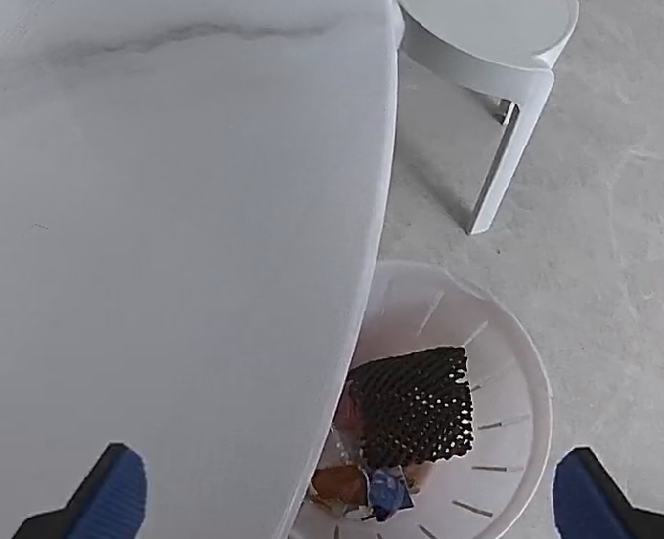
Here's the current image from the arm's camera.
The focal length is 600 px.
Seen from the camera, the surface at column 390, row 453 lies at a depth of 22.8 inches.
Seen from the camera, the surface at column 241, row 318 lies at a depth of 9.5 inches.
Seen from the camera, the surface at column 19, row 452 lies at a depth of 8.4 inches.
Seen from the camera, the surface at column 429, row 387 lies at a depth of 22.2 inches.
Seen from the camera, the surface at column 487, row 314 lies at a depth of 19.5 inches.
